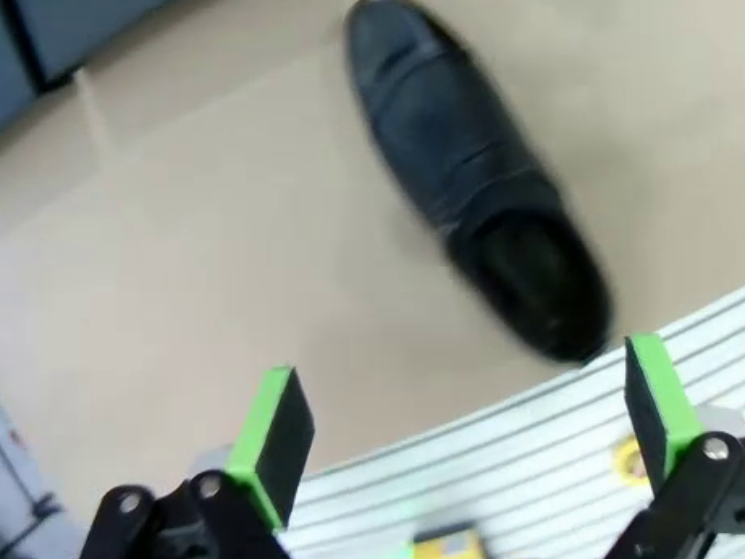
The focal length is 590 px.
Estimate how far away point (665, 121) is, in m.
0.397
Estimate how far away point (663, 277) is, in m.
0.409
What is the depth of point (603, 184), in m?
0.404
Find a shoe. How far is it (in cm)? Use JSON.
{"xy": [446, 136], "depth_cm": 34.7}
